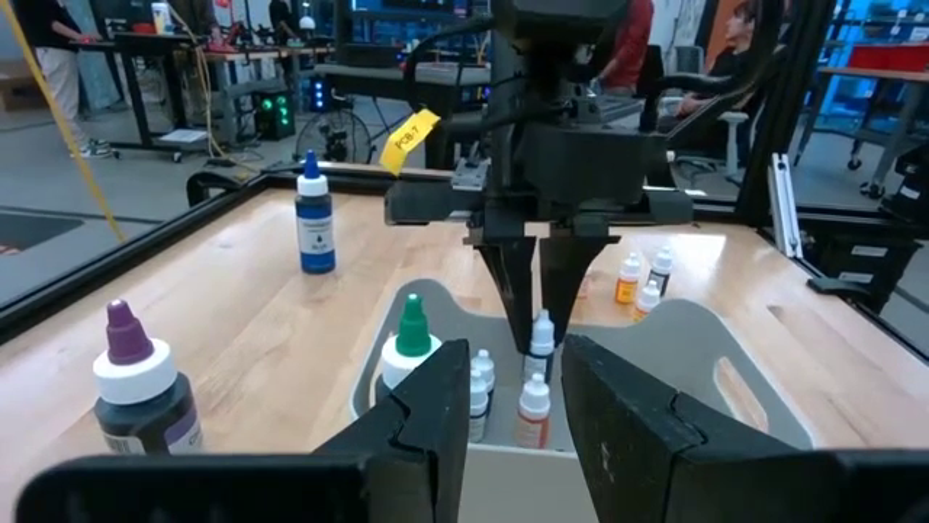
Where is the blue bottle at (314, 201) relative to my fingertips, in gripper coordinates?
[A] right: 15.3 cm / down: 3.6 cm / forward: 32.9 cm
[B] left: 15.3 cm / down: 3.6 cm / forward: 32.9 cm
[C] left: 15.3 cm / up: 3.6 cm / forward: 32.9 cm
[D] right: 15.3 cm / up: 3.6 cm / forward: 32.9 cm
[B] left: 15.3 cm / down: 3.6 cm / forward: 32.9 cm
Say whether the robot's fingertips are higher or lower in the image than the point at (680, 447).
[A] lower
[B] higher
[B] higher
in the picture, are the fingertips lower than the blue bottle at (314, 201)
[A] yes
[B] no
[A] yes
